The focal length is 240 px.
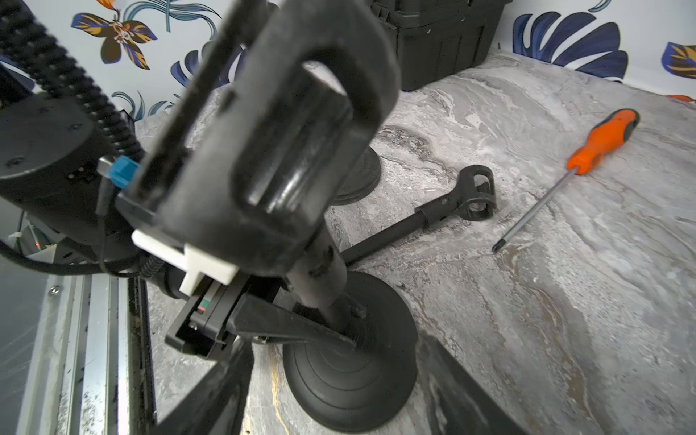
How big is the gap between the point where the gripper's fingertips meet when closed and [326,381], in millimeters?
121

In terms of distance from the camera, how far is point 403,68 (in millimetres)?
419

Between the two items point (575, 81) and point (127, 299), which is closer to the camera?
point (127, 299)

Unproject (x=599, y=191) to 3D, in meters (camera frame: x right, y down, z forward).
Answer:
(0.293, -0.022, 0.271)

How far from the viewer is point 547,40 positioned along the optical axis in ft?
1.51

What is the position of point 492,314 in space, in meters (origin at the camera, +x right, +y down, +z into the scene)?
(0.135, 0.082, 0.211)

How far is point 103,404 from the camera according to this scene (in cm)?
20.9

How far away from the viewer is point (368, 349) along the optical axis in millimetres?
199

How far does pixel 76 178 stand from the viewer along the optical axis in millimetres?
124

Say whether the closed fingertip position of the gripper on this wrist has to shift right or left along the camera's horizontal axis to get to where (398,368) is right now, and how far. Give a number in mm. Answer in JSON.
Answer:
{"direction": "right", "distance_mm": 47}

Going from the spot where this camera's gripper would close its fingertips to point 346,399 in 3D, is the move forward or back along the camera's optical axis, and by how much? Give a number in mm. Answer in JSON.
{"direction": "forward", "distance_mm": 89}

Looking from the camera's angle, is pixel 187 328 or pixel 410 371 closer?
pixel 187 328

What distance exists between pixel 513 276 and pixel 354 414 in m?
0.18

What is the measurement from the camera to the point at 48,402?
21.3cm

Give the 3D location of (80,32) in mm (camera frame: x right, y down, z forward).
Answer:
(-486, -318, 459)

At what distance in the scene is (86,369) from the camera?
22.7cm

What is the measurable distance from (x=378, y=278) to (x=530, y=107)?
36.5cm

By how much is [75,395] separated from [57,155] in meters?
0.23

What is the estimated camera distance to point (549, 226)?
0.25 m

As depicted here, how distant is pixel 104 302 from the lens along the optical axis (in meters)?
0.27

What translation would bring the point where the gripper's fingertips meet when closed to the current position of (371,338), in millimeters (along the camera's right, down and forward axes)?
(27, 47, 108)

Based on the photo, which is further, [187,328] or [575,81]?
[575,81]

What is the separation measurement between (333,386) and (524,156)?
33.9 centimetres

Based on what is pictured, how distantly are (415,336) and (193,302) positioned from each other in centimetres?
16.7

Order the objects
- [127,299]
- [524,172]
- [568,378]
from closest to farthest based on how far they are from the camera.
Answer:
[568,378], [127,299], [524,172]

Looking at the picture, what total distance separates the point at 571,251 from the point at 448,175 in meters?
0.14

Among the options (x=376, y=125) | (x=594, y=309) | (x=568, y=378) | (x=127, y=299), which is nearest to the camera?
(x=376, y=125)
